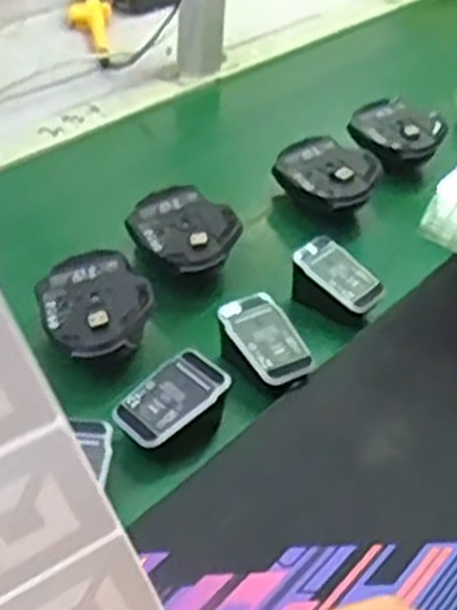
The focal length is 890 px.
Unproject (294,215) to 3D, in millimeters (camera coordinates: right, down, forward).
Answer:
(58, -77, 793)

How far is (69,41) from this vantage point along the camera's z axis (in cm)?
111.8

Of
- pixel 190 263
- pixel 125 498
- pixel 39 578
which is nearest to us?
pixel 39 578

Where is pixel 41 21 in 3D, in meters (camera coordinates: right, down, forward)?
(-0.229, -0.343, 1.145)

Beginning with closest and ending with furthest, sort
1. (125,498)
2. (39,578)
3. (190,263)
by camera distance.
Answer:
(39,578), (125,498), (190,263)

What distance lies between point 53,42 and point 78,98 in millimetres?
184

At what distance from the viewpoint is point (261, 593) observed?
17.85 inches

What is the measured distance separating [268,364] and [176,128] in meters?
0.525

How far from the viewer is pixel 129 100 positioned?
97.2 centimetres

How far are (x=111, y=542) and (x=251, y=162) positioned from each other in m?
0.870

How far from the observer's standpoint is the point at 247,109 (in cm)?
106.2

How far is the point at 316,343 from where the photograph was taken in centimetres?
65.9

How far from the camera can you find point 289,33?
1.130 metres

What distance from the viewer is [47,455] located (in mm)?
208

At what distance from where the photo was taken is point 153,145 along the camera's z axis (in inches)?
40.15

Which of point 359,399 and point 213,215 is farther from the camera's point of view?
point 213,215

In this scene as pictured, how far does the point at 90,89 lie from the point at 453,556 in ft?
2.233

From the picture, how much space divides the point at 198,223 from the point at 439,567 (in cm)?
33.1

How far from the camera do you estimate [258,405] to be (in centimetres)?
59.5

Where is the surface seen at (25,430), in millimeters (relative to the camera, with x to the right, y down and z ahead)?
(-46, 29, 201)

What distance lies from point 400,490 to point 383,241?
30.8cm

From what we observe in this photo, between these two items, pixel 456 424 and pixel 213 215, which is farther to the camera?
pixel 213 215
